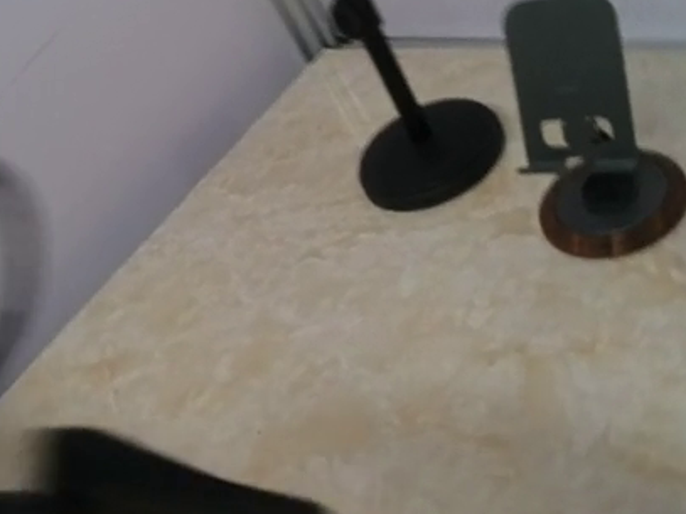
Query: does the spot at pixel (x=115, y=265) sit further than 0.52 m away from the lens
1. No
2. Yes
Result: 2. Yes
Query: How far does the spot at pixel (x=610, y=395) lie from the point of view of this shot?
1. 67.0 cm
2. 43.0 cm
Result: 2. 43.0 cm
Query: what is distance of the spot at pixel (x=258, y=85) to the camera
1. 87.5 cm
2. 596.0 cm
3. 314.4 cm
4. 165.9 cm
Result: 1. 87.5 cm
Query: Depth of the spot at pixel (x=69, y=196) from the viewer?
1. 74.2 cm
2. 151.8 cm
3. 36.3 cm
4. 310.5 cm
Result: 1. 74.2 cm
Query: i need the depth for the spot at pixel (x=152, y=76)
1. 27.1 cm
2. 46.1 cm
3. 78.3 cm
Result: 3. 78.3 cm
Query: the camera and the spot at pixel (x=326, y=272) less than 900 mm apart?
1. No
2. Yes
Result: 2. Yes
